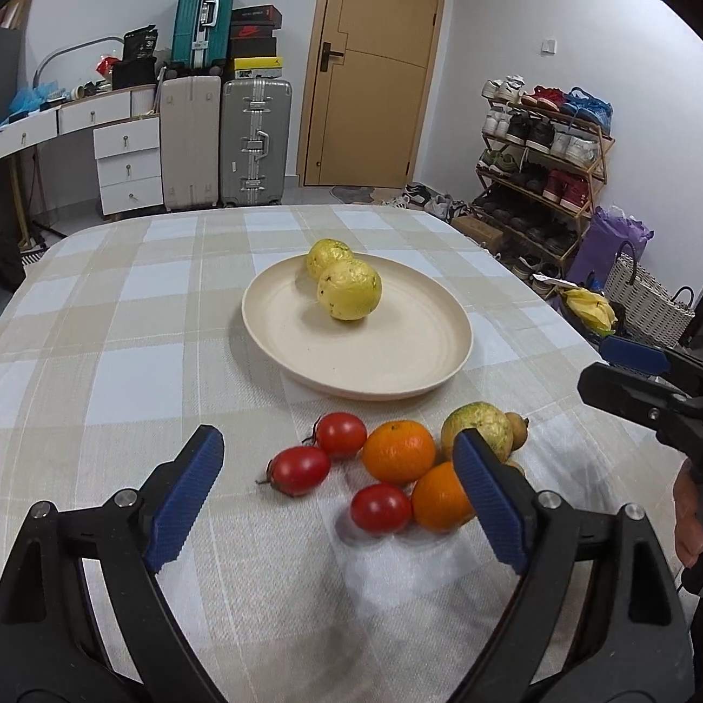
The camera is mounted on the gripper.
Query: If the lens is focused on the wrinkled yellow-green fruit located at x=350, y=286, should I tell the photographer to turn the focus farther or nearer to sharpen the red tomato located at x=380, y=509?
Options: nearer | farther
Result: nearer
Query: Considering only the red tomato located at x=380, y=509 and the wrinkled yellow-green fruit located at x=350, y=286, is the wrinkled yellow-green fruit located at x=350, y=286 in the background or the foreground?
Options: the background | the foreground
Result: the background
